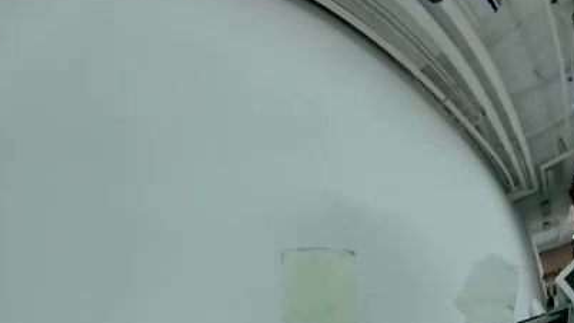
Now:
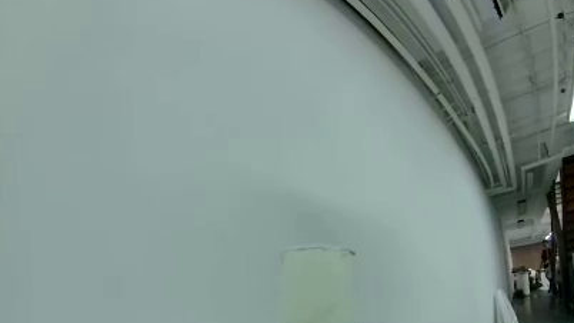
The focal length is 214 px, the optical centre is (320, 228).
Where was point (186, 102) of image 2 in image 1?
[166, 125]
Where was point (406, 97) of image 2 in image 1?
[412, 106]
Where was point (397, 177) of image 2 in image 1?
[413, 190]
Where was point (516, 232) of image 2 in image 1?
[542, 235]
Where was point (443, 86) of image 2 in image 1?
[449, 92]
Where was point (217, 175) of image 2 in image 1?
[200, 202]
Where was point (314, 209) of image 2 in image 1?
[318, 233]
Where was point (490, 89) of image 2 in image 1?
[498, 88]
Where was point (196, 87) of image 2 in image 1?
[178, 110]
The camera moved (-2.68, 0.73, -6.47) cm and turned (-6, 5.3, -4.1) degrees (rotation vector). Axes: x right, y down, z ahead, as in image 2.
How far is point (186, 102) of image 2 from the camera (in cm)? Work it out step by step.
Match in image 1: (166, 125)
Lens distortion: too large to triangulate
Estimated depth ≈ 30.6 cm
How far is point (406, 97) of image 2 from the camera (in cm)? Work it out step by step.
Match in image 1: (412, 106)
Lens distortion: too large to triangulate
Estimated depth ≈ 104.7 cm
